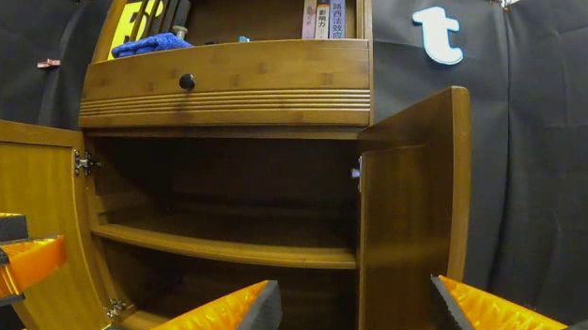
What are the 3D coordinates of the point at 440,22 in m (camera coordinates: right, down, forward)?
(0.356, -0.413, 0.614)

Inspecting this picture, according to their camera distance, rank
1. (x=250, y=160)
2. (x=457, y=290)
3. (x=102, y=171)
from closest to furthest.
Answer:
(x=457, y=290) < (x=102, y=171) < (x=250, y=160)

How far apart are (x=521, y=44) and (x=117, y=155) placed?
978 mm

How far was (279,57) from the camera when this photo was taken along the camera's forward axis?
27.1 centimetres

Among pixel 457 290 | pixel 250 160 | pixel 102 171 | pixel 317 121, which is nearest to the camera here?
pixel 457 290

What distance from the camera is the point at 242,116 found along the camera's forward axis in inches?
11.07

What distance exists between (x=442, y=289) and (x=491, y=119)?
718mm

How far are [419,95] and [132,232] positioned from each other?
0.66 metres

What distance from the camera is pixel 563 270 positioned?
0.43m

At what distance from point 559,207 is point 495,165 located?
0.717 ft

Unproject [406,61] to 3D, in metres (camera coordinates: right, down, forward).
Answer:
(0.258, -0.278, 0.632)

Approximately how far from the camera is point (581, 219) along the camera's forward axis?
1.341 ft

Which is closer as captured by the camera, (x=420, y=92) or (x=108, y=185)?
(x=108, y=185)

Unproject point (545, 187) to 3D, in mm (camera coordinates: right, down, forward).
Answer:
(582, 71, 525)

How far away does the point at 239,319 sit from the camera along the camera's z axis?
10.6cm

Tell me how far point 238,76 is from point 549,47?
29.36 inches

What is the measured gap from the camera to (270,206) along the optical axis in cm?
55.3

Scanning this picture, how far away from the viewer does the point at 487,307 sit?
0.284ft

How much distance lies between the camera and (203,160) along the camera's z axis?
55.9cm

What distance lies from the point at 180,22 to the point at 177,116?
1.046 ft

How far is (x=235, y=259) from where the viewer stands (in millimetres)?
354

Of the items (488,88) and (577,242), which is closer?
(577,242)

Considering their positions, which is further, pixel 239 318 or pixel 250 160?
pixel 250 160
